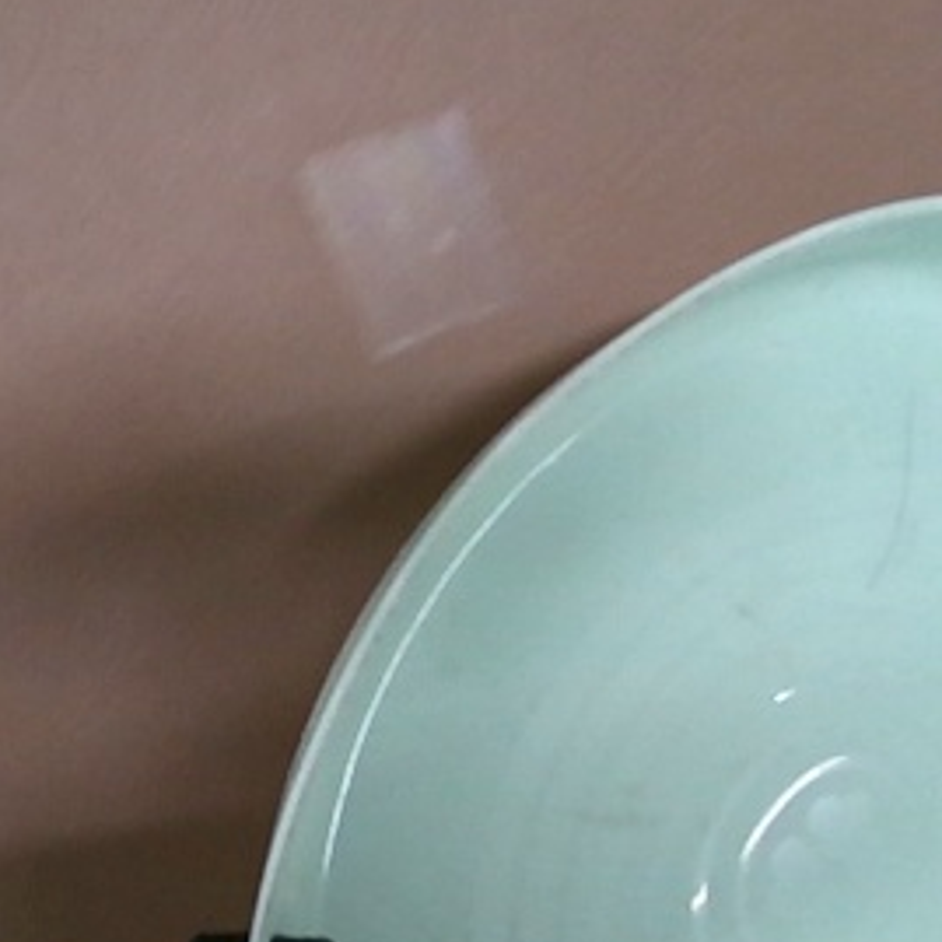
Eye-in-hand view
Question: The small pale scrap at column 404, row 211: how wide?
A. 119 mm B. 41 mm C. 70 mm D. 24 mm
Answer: D

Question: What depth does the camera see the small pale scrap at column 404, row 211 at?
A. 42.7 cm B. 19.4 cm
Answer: B

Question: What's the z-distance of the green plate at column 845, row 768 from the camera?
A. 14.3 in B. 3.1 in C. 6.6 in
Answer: C

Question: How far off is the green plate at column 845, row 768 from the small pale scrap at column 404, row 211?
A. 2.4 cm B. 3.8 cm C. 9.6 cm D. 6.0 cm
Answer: C

